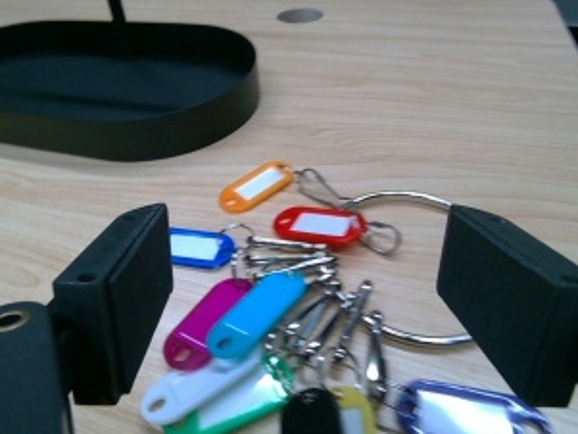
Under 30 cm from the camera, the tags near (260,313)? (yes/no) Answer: yes
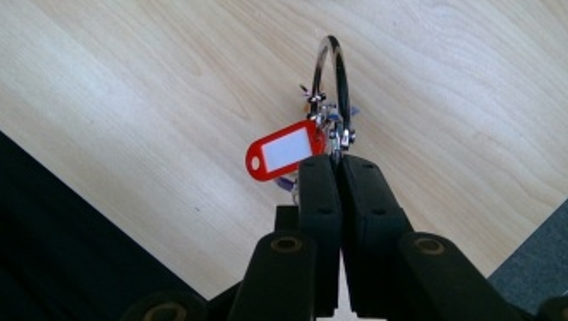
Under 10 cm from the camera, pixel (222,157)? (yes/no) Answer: no
